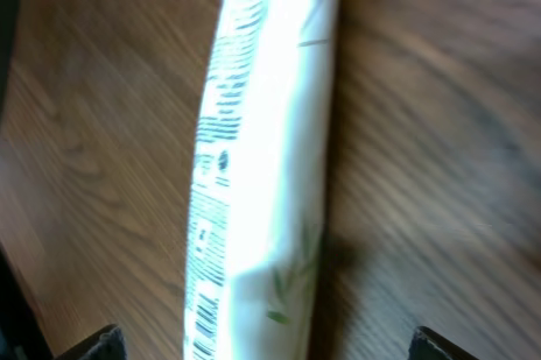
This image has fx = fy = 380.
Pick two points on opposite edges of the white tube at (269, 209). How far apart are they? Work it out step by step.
True size: about 4.9 cm
Endpoints: (190, 204), (322, 213)
Size in pixels = sqrt((322 - 190)^2 + (213 - 204)^2) = 132 px
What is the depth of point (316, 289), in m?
0.160
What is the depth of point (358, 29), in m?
0.135
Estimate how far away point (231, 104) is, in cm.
12.5
